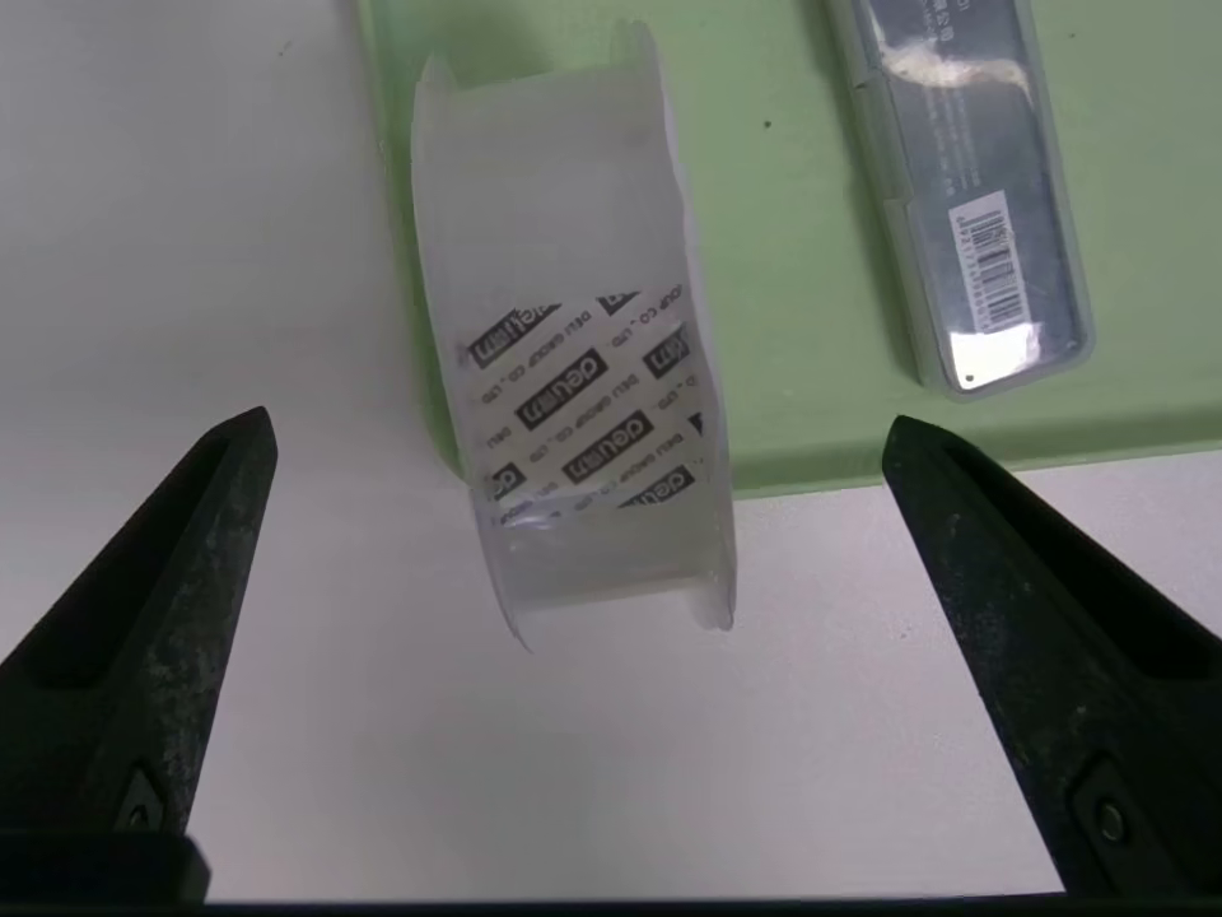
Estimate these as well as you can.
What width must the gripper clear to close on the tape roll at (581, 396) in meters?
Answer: 0.034
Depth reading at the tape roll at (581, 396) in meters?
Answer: 0.109
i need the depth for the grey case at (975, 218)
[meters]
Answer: 0.178
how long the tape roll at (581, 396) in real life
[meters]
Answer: 0.078
